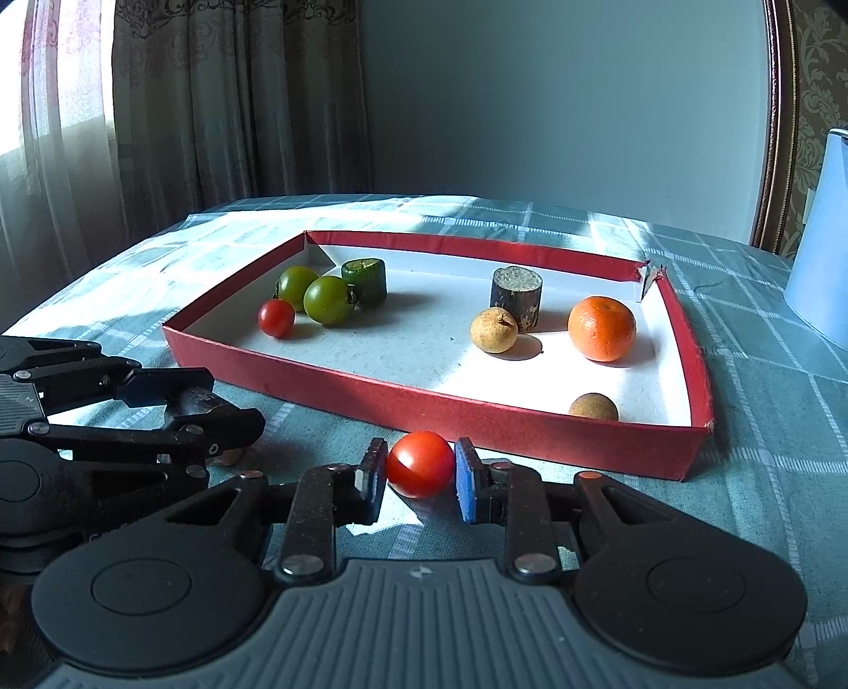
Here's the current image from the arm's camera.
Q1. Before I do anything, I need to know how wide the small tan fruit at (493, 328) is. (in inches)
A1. 1.1 inches.

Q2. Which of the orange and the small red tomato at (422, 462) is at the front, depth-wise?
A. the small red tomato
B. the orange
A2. A

